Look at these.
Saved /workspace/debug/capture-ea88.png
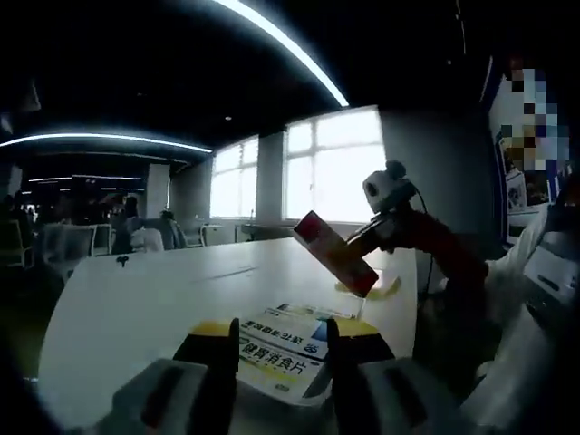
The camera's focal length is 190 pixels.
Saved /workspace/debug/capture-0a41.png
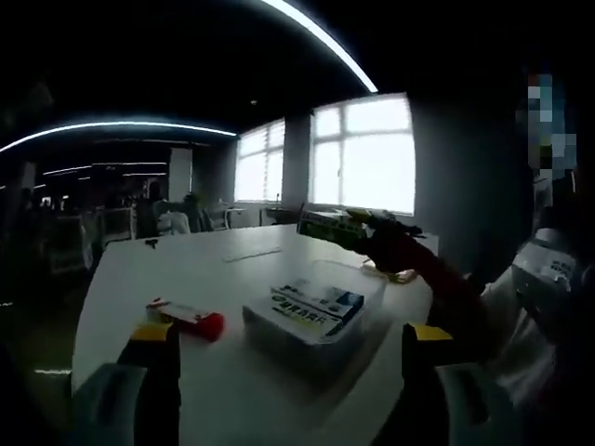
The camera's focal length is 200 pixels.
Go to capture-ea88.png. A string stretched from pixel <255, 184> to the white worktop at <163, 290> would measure 3.5 m.
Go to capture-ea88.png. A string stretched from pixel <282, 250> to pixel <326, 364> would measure 1.0 m.
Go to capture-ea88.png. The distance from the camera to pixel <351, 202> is 2.6 m.
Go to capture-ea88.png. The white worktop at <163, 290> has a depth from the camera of 0.4 m.
